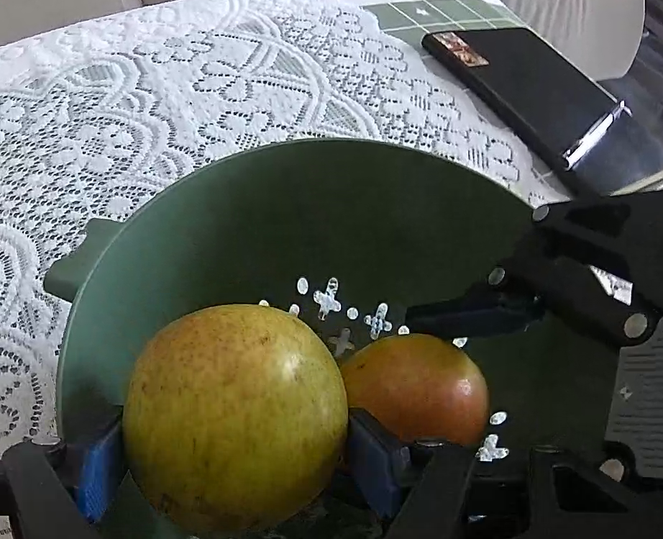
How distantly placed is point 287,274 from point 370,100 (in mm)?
185

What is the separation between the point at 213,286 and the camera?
215 millimetres

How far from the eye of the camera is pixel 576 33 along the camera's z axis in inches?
32.22

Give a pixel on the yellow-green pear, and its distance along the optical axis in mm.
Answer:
[234,417], 114 mm

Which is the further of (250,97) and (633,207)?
(250,97)

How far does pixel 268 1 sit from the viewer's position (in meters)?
0.45

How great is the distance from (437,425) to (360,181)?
104 mm

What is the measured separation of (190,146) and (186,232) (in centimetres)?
14.4

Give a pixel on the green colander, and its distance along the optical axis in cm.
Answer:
[311, 213], 22.6 cm

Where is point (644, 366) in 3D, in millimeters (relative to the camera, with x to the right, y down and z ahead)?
(79, 23, 116)

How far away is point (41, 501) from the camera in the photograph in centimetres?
7.0

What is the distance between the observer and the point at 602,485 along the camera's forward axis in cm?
8.0

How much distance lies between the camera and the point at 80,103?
329mm

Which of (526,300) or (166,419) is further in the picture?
(526,300)

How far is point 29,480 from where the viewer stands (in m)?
0.08

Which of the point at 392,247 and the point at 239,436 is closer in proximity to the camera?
the point at 239,436

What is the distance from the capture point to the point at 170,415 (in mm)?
114

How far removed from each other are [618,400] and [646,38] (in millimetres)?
1879

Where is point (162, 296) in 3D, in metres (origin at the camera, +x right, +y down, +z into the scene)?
(-0.061, 0.010, 0.189)
